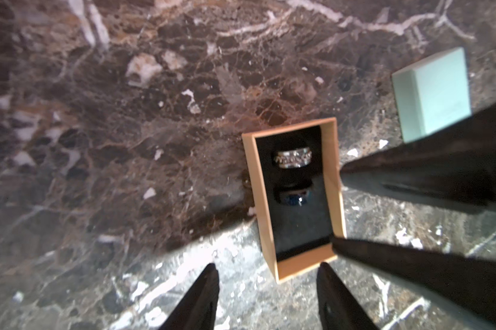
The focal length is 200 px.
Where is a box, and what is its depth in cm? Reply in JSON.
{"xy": [430, 85], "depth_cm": 13.7}
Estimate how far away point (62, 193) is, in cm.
9.4
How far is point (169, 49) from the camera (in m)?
0.100
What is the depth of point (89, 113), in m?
0.093
